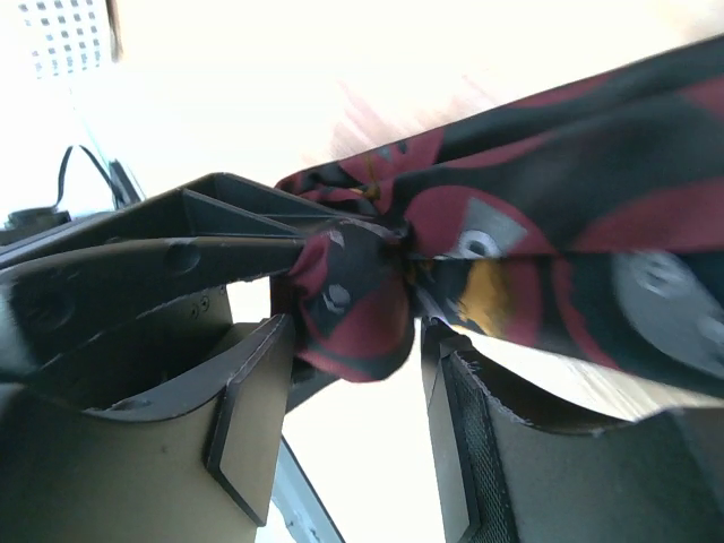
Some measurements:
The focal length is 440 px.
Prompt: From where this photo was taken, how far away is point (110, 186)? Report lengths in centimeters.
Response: 54.0 cm

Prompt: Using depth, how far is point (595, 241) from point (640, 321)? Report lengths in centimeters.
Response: 2.2 cm

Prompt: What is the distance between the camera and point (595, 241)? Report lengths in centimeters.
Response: 9.9 cm

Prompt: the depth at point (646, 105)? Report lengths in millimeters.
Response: 84 mm

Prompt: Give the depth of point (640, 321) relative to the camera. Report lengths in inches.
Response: 4.0 in

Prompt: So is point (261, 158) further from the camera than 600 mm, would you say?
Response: no

